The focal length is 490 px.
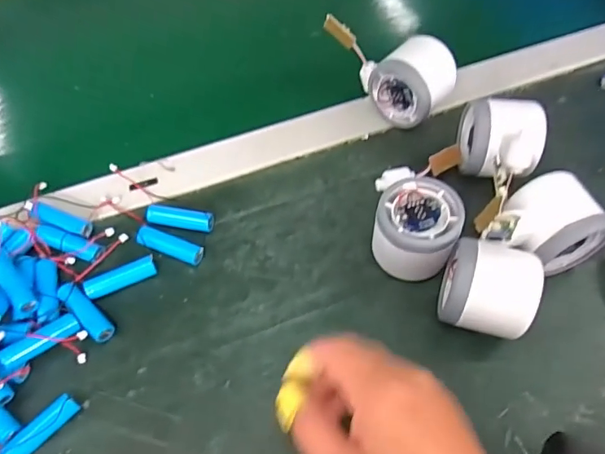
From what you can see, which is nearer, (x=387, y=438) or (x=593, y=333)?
(x=387, y=438)

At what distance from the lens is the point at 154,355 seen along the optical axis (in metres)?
0.332

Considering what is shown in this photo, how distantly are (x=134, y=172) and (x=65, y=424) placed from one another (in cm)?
20.3

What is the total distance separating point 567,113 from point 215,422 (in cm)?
40.4

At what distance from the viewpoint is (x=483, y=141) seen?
0.369m

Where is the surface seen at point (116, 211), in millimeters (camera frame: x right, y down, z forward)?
(-149, -11, 397)

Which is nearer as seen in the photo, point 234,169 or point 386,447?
point 386,447

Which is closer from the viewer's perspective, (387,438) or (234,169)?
(387,438)

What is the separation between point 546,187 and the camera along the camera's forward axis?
33.7 cm

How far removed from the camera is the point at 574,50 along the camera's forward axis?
489 mm

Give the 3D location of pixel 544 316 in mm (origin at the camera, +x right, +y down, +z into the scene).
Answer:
(173, 65, 337)

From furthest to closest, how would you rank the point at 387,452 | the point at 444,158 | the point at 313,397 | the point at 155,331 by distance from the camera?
the point at 444,158, the point at 155,331, the point at 313,397, the point at 387,452

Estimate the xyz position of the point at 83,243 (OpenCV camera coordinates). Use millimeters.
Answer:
(-163, 14, 367)

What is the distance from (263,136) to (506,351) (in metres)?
0.266

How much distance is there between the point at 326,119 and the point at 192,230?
0.158 meters

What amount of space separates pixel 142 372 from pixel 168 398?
2.8cm

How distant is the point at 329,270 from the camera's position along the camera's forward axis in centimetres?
36.7

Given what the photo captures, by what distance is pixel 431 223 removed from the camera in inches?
13.02

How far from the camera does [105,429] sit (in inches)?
12.07

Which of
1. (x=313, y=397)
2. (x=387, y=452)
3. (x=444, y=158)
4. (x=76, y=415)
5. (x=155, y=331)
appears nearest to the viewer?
(x=387, y=452)

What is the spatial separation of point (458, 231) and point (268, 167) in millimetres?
177

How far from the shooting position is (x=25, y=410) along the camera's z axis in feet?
1.032

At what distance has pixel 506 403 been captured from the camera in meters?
0.305
